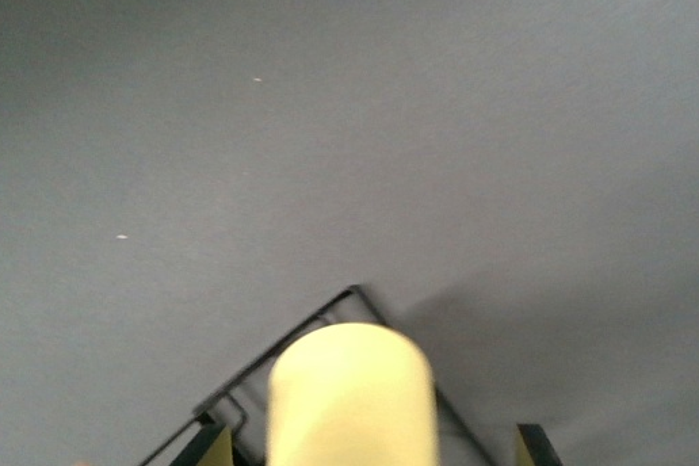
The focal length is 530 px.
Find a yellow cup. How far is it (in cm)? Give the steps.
Pixel: (352, 436)
Endpoints: (267, 454), (436, 454)
Span in the image = 436 - 267 = 169 px
Physical span ≈ 5.4 cm
Depth = focal length · physical span / span in the image = 530 · 5.4 / 169 = 16.9 cm
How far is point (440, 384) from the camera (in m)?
0.319
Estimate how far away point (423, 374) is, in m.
0.194
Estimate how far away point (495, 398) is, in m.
0.317
